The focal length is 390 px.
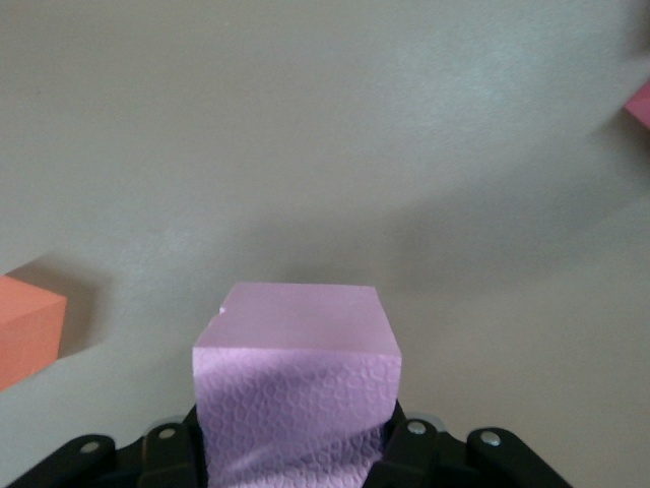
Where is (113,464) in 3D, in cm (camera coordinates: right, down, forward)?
(-5.8, 5.9, 10.5)

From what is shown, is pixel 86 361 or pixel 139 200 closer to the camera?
pixel 139 200

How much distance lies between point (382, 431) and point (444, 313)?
176 millimetres

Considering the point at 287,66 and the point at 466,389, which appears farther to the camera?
the point at 466,389

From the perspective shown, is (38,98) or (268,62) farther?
(38,98)

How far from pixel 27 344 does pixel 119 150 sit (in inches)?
6.43

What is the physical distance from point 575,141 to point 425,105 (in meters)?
0.100

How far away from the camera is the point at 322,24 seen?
0.859 ft

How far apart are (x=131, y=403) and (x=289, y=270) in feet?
0.606

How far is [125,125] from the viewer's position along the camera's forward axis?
11.47 inches

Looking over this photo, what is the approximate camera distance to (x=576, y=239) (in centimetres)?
26.4

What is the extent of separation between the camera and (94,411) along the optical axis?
0.339 m

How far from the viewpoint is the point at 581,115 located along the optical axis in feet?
0.822

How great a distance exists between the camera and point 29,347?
0.301m

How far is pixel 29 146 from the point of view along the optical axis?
30.4 cm

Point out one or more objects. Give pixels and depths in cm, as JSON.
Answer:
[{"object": "pink block", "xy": [295, 386], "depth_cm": 11.8}, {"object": "orange block", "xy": [26, 329], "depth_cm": 29.2}]

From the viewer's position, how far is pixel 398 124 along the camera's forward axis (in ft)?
0.875

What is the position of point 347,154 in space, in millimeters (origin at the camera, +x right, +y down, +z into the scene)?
(15, -64, 274)
